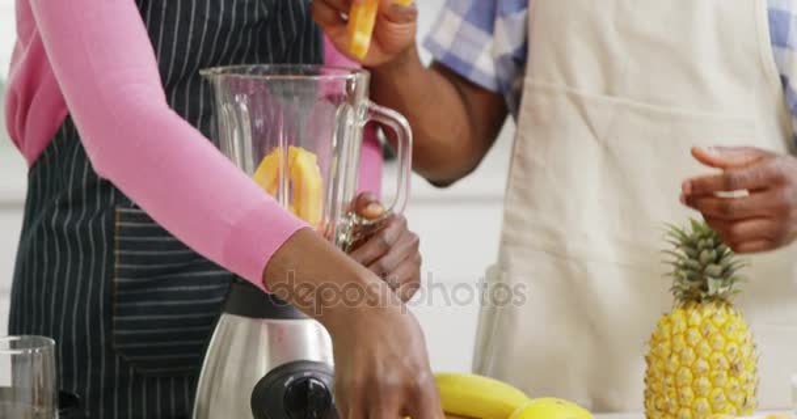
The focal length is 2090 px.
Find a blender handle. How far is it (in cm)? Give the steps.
Pixel: (400, 153)
Opposite edges: (391, 109), (403, 212)
Size in pixels = √((403 - 391)² + (212 - 109)²) = 104 px
Real size ≈ 12.0 cm
Depth = focal length × real size / size in pixels = 2090 × 12.0 / 104 = 241.2 cm
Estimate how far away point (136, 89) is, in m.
2.175
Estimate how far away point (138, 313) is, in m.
2.547
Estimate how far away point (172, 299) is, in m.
2.560
